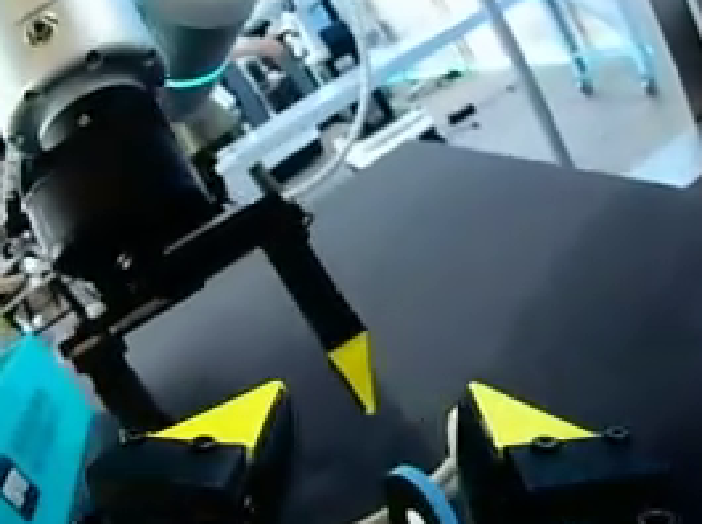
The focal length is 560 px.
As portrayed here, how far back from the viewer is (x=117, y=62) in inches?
9.12

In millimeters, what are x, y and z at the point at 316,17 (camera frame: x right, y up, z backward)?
(-200, 1340, -2874)

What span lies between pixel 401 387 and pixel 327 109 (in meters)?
1.740

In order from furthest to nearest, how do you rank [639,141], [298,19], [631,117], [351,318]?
[298,19]
[631,117]
[639,141]
[351,318]

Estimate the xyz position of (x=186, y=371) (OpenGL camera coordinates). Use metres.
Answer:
(-0.200, -0.139, -0.661)

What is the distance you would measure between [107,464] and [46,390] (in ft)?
2.063

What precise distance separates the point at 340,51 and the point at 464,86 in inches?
60.62

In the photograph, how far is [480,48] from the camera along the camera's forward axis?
13.558 ft

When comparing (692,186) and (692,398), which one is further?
(692,186)

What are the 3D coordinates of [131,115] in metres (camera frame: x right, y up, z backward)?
(-0.087, 0.055, -0.202)

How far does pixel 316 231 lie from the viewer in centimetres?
85.3

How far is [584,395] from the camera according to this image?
313 millimetres

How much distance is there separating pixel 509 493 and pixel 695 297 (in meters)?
0.305

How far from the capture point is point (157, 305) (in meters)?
0.253

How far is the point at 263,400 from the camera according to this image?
0.114 m

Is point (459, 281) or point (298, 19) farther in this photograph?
point (298, 19)

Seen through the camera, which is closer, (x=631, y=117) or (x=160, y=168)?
(x=160, y=168)

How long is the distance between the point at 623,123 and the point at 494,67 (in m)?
2.089

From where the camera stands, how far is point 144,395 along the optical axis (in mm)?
252

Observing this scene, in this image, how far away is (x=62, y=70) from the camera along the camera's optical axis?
0.706 ft

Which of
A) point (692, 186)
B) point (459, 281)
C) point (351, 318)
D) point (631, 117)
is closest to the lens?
point (351, 318)

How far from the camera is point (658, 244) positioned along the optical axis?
1.247 ft

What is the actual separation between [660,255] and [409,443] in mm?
225
